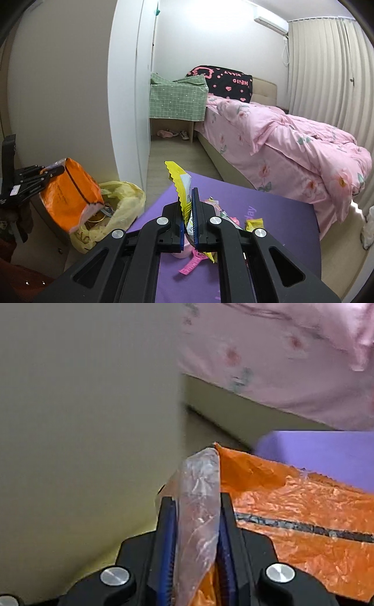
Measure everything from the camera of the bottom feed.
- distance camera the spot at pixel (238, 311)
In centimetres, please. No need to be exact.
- 113 cm
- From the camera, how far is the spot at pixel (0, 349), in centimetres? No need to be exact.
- 18 cm
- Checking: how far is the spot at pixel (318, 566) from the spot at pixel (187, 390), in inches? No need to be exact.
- 59 in
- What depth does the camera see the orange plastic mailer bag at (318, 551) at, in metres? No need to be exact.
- 0.12 m
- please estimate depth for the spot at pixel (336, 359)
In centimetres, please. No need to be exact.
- 88 cm
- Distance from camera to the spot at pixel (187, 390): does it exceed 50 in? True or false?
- true
